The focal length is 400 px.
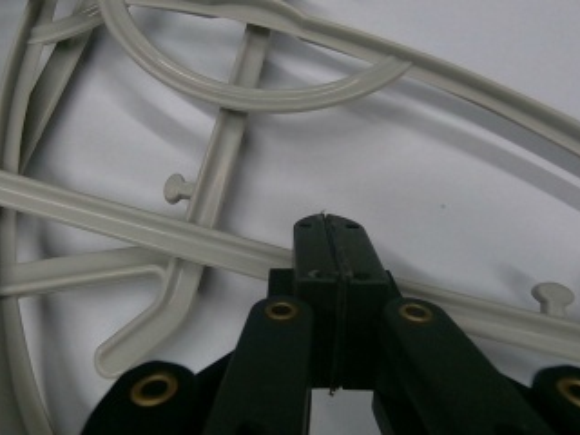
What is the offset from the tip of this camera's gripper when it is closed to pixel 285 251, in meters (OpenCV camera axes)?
(-0.009, 0.002, -0.009)

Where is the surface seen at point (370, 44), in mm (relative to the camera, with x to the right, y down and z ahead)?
(33, -72, 163)

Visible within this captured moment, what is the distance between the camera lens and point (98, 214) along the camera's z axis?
0.404ft

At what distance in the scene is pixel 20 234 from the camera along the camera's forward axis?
142mm

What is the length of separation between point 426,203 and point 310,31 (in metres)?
0.087

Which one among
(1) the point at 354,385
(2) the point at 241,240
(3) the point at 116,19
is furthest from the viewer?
(3) the point at 116,19

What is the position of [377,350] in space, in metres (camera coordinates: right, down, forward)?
(0.017, 0.025, 0.074)

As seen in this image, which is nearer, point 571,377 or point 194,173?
point 571,377

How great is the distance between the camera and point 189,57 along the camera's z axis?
0.586 ft

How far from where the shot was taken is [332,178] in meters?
0.150

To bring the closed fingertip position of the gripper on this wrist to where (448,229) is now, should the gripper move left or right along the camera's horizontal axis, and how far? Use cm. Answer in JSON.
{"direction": "right", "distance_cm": 4.9}

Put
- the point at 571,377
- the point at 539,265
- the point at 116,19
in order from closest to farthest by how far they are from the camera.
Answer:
the point at 571,377 < the point at 539,265 < the point at 116,19

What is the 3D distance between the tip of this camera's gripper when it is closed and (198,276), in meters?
0.040

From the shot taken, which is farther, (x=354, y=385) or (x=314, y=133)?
(x=314, y=133)

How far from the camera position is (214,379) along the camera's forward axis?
6.1 centimetres

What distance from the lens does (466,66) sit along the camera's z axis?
174mm

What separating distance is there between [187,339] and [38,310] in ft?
0.170

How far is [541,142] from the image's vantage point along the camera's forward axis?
6.16 inches

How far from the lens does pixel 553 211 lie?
14.3cm

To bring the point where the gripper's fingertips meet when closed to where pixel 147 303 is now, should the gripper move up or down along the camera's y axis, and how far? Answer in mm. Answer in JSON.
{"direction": "down", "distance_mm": 22}

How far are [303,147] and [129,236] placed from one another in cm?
7.3

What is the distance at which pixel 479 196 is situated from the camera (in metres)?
0.146

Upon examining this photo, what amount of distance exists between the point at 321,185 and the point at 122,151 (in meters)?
0.081

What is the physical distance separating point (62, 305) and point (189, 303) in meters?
0.046

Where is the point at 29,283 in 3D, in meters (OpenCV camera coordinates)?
(-0.078, 0.020, 0.117)

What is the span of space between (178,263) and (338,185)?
6.5 centimetres
